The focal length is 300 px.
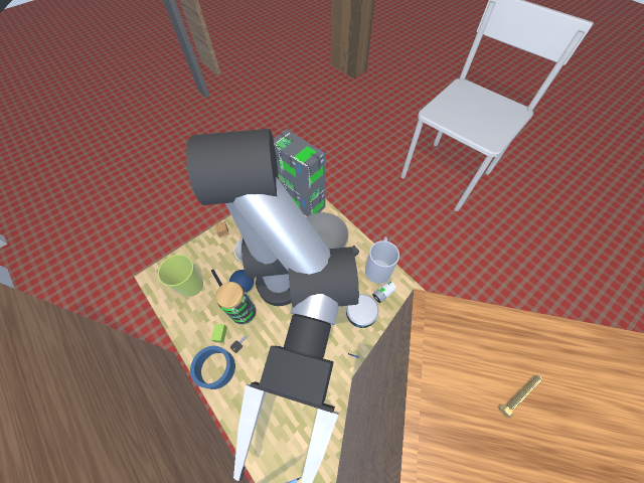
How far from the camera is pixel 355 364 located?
0.76 m

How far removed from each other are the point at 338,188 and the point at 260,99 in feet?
3.45

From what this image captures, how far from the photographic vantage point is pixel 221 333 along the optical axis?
2.558 feet

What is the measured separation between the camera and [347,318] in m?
0.82

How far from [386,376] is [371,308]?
54.6 cm

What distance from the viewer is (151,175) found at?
1.95 metres

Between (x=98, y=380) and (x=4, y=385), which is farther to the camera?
(x=98, y=380)

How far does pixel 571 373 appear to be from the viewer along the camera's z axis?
0.618 feet

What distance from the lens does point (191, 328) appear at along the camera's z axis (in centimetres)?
81.5

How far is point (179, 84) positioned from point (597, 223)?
3.02 m

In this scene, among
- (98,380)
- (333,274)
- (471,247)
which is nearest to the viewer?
(333,274)

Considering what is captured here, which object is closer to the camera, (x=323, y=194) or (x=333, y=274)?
(x=333, y=274)

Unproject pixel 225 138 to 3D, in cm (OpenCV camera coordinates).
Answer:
(-12.9, -13.8, 40.7)

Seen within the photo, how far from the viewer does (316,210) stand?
968mm

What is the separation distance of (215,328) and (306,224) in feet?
1.55

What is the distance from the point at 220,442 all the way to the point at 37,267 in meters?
1.39

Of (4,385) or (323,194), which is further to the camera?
(323,194)

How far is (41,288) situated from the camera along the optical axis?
1.58 metres

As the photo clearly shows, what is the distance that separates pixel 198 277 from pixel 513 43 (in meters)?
1.67

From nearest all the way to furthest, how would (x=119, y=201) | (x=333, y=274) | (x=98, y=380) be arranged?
(x=333, y=274)
(x=98, y=380)
(x=119, y=201)

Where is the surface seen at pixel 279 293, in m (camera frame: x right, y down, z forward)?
(-0.116, 0.141, 0.824)

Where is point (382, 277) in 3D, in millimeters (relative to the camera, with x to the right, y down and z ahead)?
(167, 98, 831)

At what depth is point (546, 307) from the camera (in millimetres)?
1491
